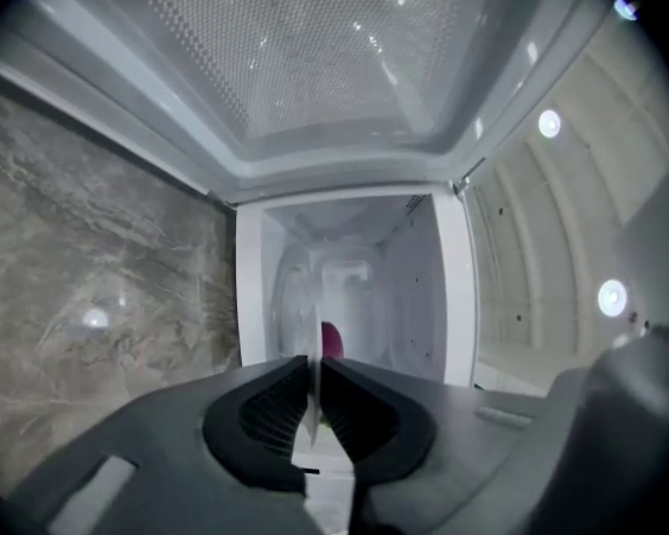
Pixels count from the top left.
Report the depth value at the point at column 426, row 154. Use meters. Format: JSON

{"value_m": 0.119}

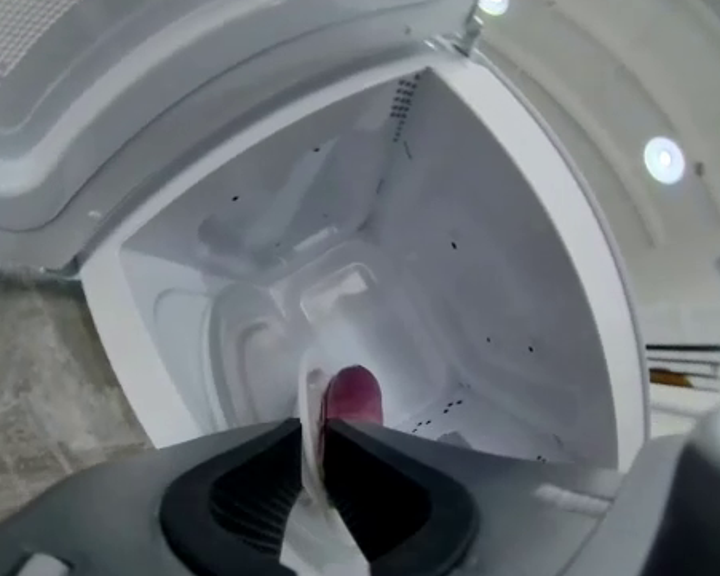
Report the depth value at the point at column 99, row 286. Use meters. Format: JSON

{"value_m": 0.070}

